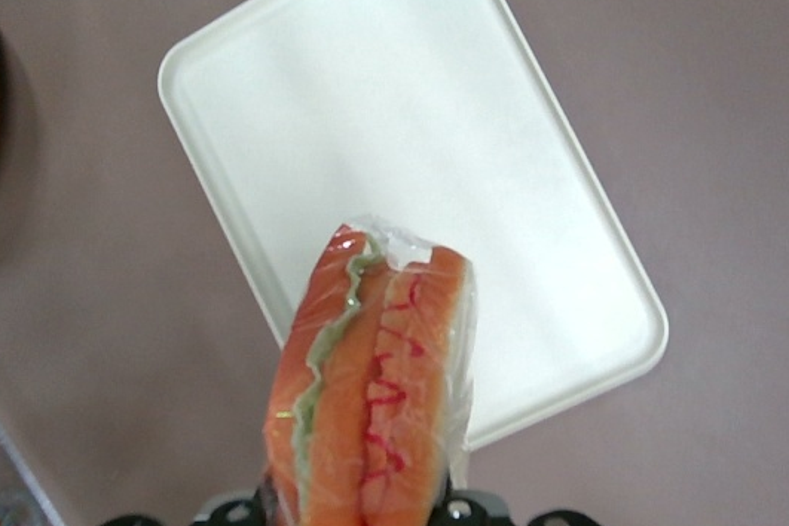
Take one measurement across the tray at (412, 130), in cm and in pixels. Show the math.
Actual span ≈ 27.3 cm
Opposite edges: (248, 282), (566, 117)
Span in pixels = √((566 − 248)² + (282 − 117)²) = 358 px
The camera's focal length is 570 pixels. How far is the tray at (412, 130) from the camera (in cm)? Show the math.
Distance = focal length × actual span / span in pixels = 570 × 27.3 / 358 = 43.5 cm
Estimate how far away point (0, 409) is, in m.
0.492
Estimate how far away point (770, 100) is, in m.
0.400
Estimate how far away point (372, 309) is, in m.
0.140
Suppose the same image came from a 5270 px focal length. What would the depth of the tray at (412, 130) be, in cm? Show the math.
Distance = focal length × actual span / span in pixels = 5270 × 27.3 / 358 = 401.9 cm
